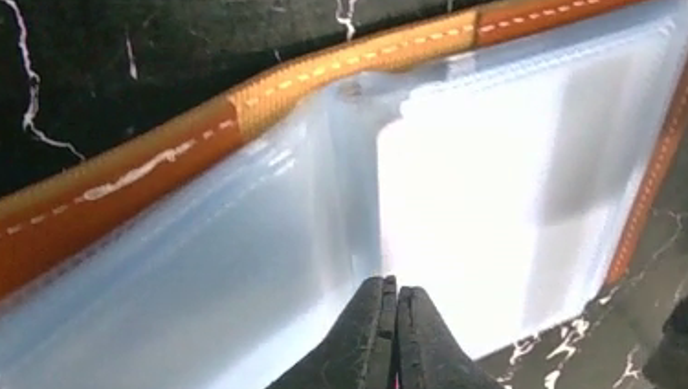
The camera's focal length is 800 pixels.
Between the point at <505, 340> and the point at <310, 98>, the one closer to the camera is the point at <310, 98>.
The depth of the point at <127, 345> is 120mm.
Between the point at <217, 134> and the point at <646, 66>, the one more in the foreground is the point at <217, 134>.
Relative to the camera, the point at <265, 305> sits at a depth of 138mm.
